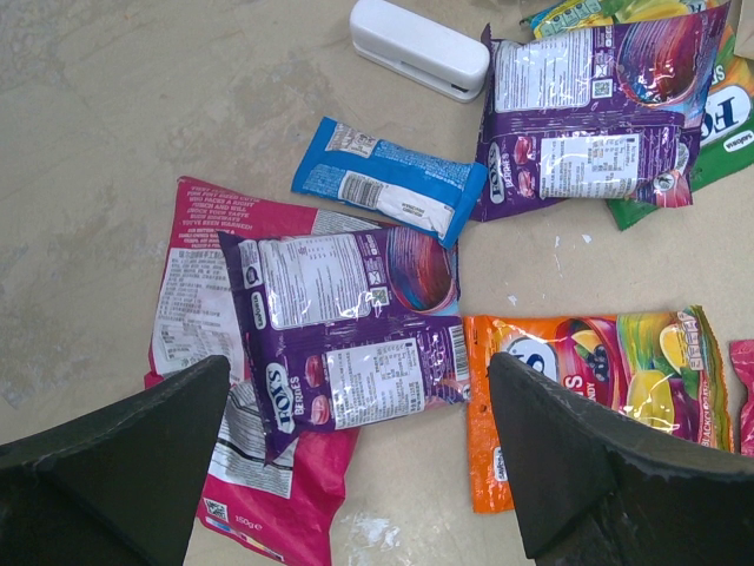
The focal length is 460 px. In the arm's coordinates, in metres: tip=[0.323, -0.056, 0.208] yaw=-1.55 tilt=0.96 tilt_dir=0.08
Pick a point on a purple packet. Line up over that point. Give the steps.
Purple packet: pixel (346, 335)
Going straight down, the gripper lands at: (386, 354)
Error right in the picture ≈ -0.024 m
Error up in the picture ≈ 0.012 m
Picture right, in the arm's axes = (cos(yaw), sin(yaw)) = (cos(-1.55), sin(-1.55)) = (0.021, -1.000)
Picture up, in the arm's axes = (-sin(yaw), cos(yaw)) = (1.000, 0.021)
Move = error right × picture right + error up × picture up = -0.024 × (0.021, -1.000) + 0.012 × (1.000, 0.021) = (0.011, 0.024) m
Goal = tip + move = (0.323, -0.056) + (0.011, 0.024) = (0.334, -0.032) m
Length of the move = √(0.011² + 0.024²) = 0.026 m
Lined up already (within 0.02 m)? 0.026 ≥ 0.02, so no
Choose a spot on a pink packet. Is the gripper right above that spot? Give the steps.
Pink packet: pixel (190, 307)
Going straight down, the gripper lands at: (386, 354)
Error right in the picture ≈ -0.132 m
Error up in the picture ≈ 0.032 m
Picture right, in the arm's axes = (cos(yaw), sin(yaw)) = (cos(-1.55), sin(-1.55)) = (0.021, -1.000)
Picture up, in the arm's axes = (-sin(yaw), cos(yaw)) = (1.000, 0.021)
Move = error right × picture right + error up × picture up = -0.132 × (0.021, -1.000) + 0.032 × (1.000, 0.021) = (0.029, 0.133) m
Goal = tip + move = (0.323, -0.056) + (0.029, 0.133) = (0.352, 0.077) m
Length of the move = √(0.029² + 0.133²) = 0.136 m
Lined up (within 0.02 m)? 0.136 ≥ 0.02, so no
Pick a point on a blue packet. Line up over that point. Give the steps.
Blue packet: pixel (389, 183)
Going straight down, the gripper lands at: (386, 354)
Error right in the picture ≈ 0.001 m
Error up in the picture ≈ 0.117 m
Picture right, in the arm's axes = (cos(yaw), sin(yaw)) = (cos(-1.55), sin(-1.55)) = (0.021, -1.000)
Picture up, in the arm's axes = (-sin(yaw), cos(yaw)) = (1.000, 0.021)
Move = error right × picture right + error up × picture up = 0.001 × (0.021, -1.000) + 0.117 × (1.000, 0.021) = (0.117, 0.001) m
Goal = tip + move = (0.323, -0.056) + (0.117, 0.001) = (0.440, -0.055) m
Length of the move = √(0.117² + 0.001²) = 0.117 m
Lined up already (within 0.02 m)? 0.117 ≥ 0.02, so no
